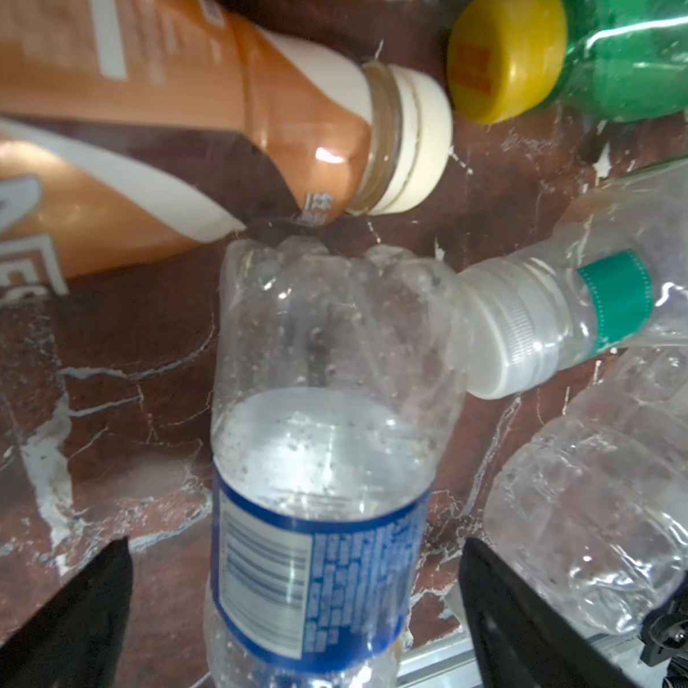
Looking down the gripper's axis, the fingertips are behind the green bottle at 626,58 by 2.4in.
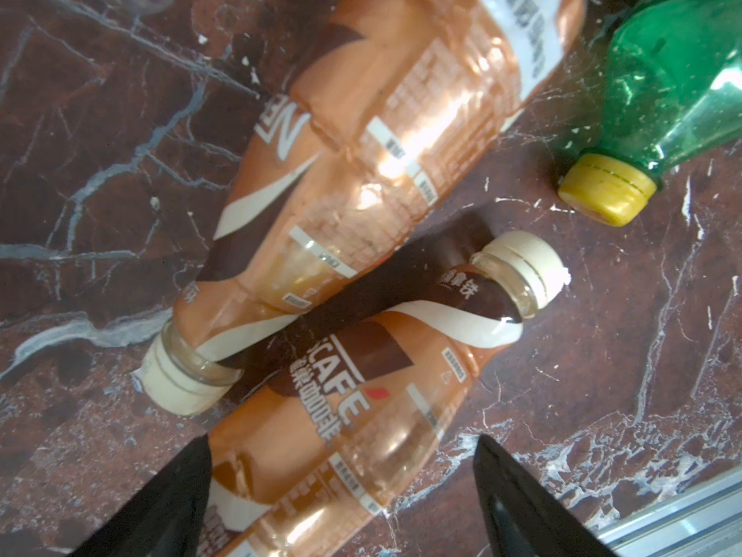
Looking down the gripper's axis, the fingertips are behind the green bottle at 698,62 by 2.4in.
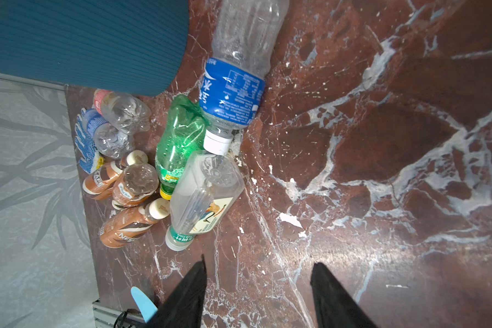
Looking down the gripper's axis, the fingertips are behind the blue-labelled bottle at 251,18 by 5.3in.
